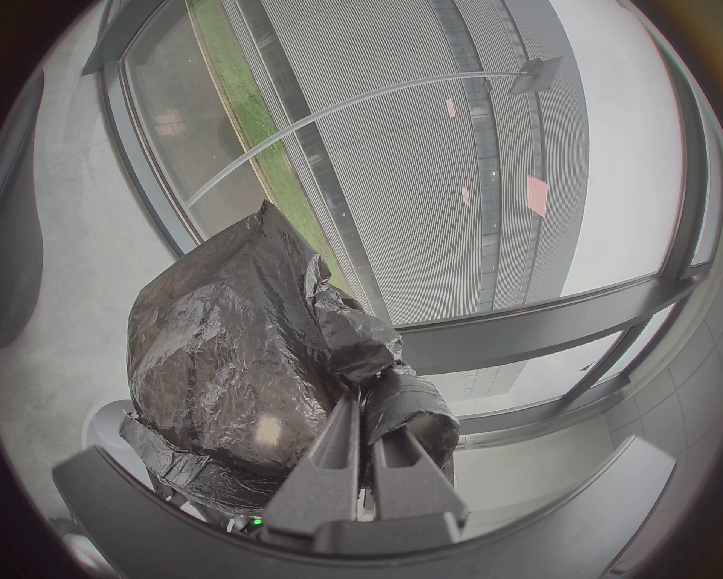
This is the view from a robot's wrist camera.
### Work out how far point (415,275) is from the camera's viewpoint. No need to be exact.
71 centimeters.

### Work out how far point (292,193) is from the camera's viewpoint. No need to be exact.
44 centimeters.

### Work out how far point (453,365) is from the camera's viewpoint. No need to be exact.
55 centimeters.

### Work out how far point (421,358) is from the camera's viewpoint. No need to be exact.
59 centimeters.

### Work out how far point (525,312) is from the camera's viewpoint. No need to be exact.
57 centimeters.

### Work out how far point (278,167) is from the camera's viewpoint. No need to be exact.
40 centimeters.

